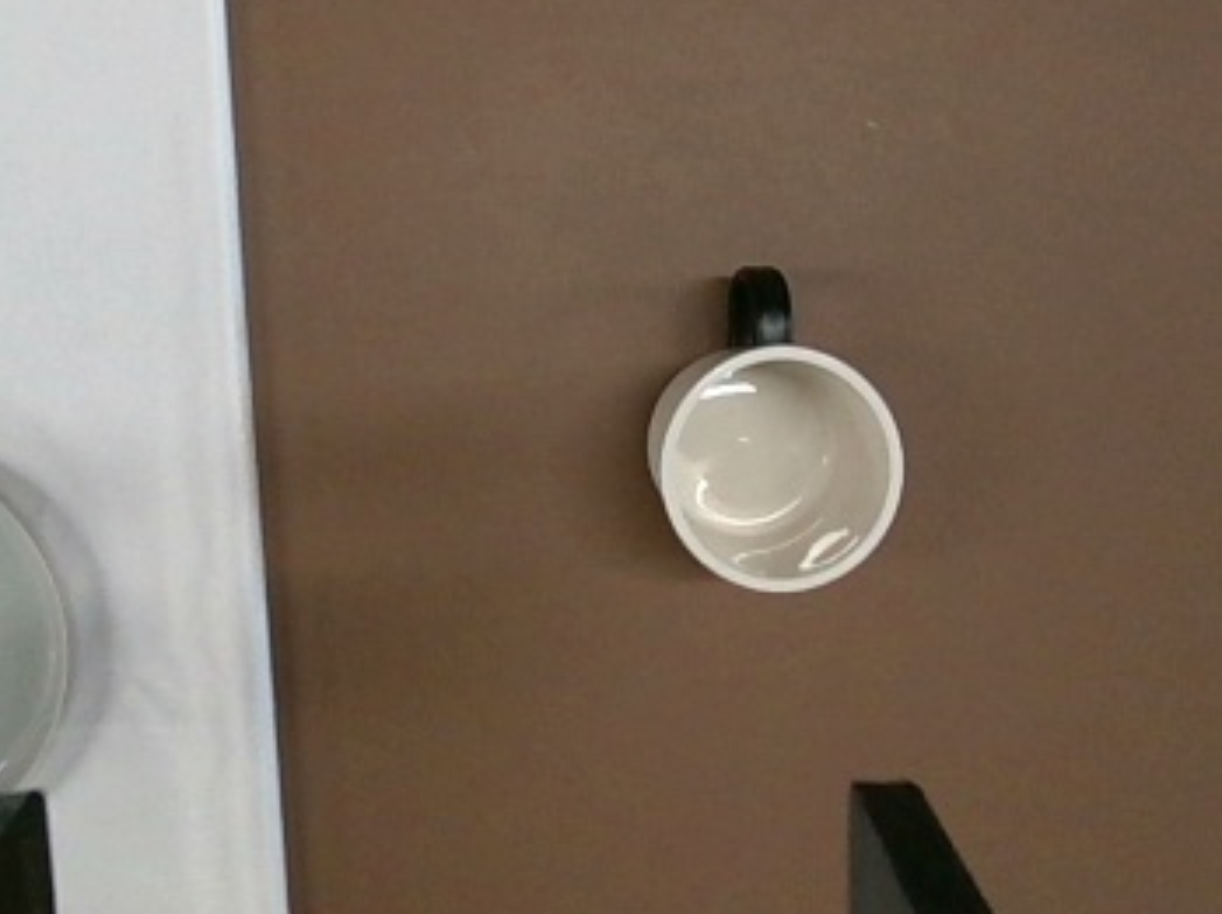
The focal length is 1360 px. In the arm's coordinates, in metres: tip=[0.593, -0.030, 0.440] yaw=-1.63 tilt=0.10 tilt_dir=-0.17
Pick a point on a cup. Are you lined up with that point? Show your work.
Cup: at (779, 453)
Going straight down, the gripper lands at: (496, 436)
Offset right in the picture ≈ 0.125 m
Offset up in the picture ≈ -0.008 m
Picture right, in the arm's axes = (cos(yaw), sin(yaw)) = (cos(-1.63), sin(-1.63)) = (-0.059, -0.998)
Picture up, in the arm's axes = (-sin(yaw), cos(yaw)) = (0.998, -0.059)
Move = offset right × picture right + offset up × picture up = 0.125 × (-0.059, -0.998) + (-0.008) × (0.998, -0.059) = (-0.015, -0.124) m
Goal = tip + move = (0.593, -0.030) + (-0.015, -0.124) = (0.578, -0.154) m
Distance to move = √((-0.015)² + (-0.124)²) = 0.125 m
Lined up (within 0.02 m)? 0.125 ≥ 0.02, so no
